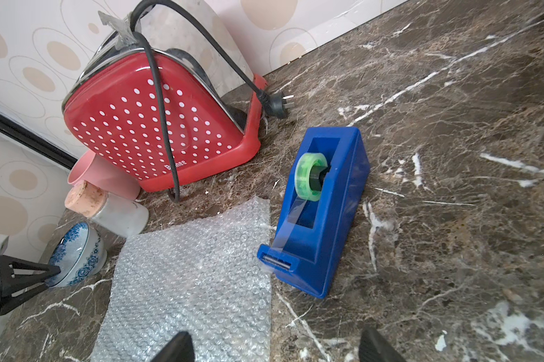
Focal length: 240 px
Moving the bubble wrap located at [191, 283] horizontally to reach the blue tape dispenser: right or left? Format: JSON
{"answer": "right"}

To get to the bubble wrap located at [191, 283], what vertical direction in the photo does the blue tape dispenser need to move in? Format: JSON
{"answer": "down"}

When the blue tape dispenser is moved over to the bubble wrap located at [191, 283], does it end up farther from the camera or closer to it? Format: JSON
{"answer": "farther"}

